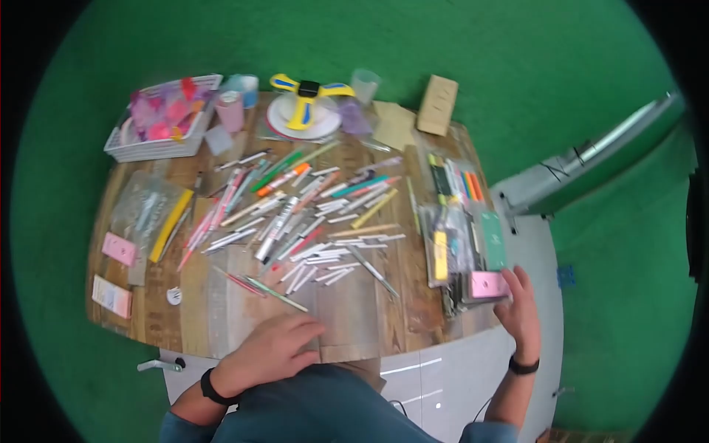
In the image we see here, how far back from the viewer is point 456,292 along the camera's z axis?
42.1 cm

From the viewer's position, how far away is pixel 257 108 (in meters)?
0.516

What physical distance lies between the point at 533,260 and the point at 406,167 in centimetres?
187.5

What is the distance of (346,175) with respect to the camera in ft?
1.712

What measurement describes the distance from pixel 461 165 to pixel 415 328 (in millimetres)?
484

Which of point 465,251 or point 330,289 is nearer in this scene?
point 330,289

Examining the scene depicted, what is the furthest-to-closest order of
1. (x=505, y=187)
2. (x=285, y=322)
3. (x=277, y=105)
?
(x=505, y=187) → (x=277, y=105) → (x=285, y=322)

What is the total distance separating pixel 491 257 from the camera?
1.502 feet

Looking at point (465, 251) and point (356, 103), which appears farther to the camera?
point (356, 103)

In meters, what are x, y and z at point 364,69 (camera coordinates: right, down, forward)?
(0.019, -0.423, 0.512)

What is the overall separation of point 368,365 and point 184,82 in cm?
91.4

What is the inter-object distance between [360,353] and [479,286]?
26.8 cm

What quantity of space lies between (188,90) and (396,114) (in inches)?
24.32

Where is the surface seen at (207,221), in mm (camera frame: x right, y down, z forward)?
(-303, -8, 389)

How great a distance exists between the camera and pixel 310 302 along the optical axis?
15.89 inches

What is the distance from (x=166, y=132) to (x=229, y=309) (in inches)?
18.29

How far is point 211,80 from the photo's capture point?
43.4cm

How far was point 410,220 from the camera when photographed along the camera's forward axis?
513 mm

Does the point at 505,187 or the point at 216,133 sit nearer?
the point at 216,133

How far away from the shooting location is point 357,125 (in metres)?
0.571

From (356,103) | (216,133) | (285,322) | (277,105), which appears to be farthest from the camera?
(356,103)

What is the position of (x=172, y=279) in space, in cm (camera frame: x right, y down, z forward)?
(-37.3, 10.8, 33.6)

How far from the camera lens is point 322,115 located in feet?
1.736
